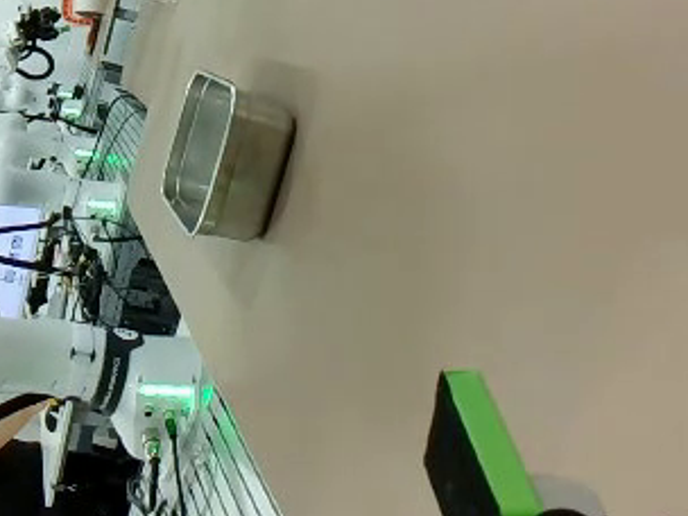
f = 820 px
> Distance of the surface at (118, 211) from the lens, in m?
2.167 meters
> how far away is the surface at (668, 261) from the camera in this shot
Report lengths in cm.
28.2 centimeters
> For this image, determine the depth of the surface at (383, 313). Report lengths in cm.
46.1 centimeters
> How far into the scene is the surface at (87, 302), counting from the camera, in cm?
233.0 centimeters
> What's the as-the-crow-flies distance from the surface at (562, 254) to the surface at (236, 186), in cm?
33.4 centimeters
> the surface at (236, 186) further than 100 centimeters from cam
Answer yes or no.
no
